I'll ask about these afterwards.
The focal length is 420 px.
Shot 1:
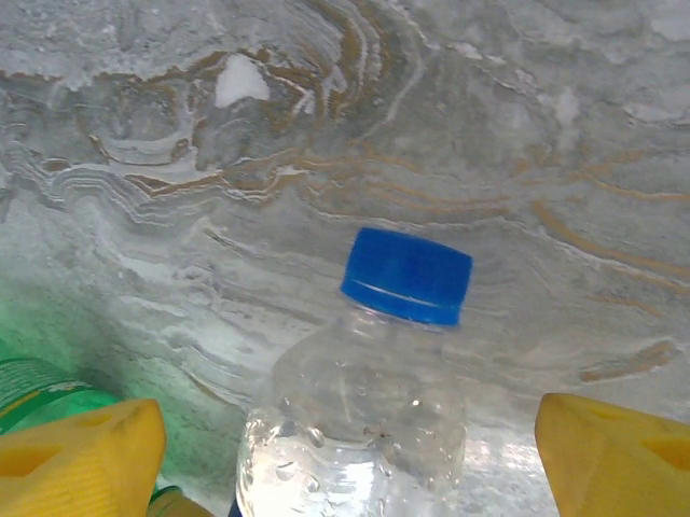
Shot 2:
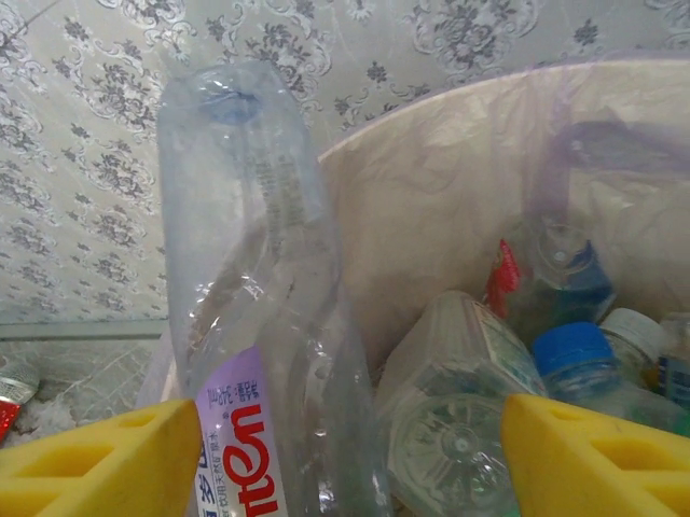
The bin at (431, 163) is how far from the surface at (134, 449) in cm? 17.6 centimetres
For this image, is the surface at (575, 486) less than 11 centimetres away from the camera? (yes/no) Yes
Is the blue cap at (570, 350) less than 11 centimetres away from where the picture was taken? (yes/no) No
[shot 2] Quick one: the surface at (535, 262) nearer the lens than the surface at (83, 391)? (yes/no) Yes
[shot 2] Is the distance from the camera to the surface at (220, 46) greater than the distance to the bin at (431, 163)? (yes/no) Yes
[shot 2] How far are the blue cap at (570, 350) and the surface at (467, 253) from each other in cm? 9.6 centimetres
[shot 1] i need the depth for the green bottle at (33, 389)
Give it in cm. 13.9 centimetres
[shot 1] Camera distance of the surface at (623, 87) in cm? 10.8 centimetres
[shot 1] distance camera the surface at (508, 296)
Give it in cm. 12.0 centimetres
